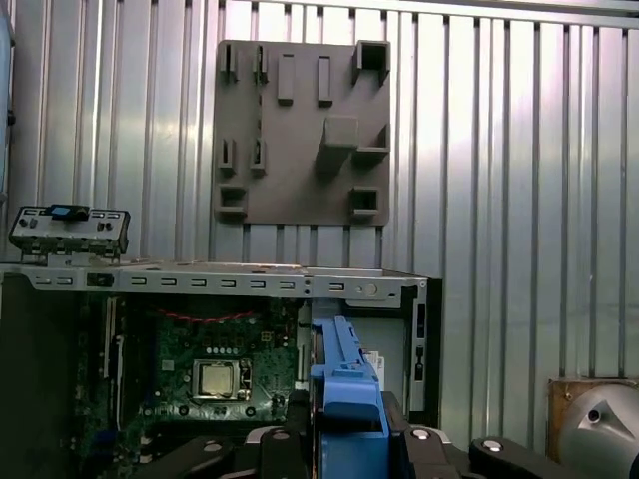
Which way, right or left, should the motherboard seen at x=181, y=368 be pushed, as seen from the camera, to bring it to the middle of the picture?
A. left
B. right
B

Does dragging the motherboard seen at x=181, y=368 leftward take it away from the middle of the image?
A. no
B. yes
B

